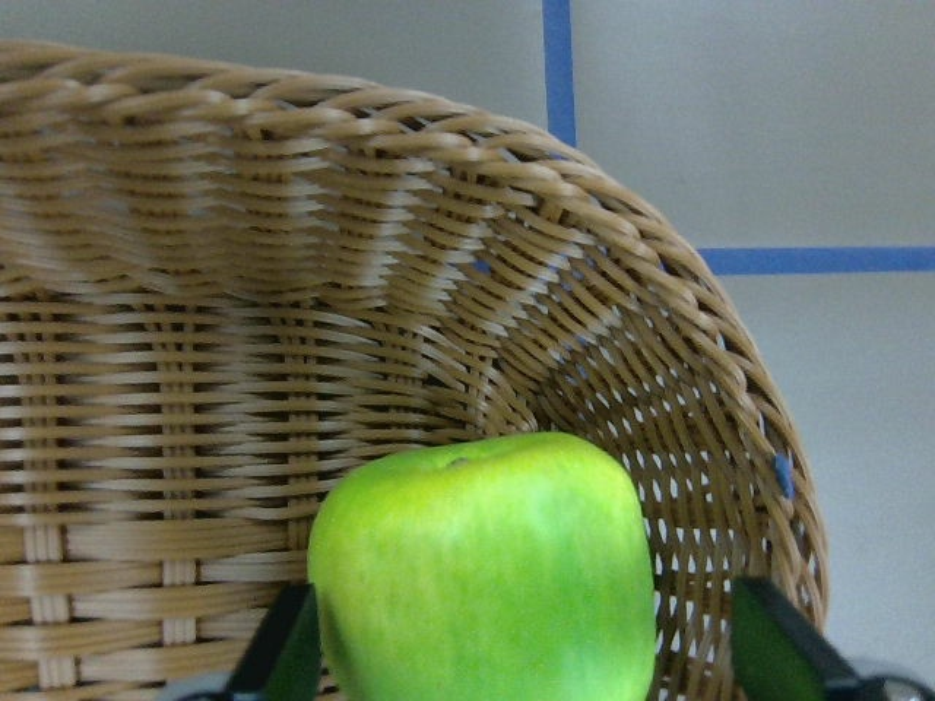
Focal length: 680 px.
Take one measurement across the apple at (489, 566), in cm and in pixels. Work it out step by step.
True size ≈ 8.3 cm
Opposite edges: (310, 566), (650, 566)
Apparent size = 650 - 310 = 340 px
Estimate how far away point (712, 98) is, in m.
0.256
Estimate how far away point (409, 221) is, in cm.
17.8
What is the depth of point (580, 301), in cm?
19.0
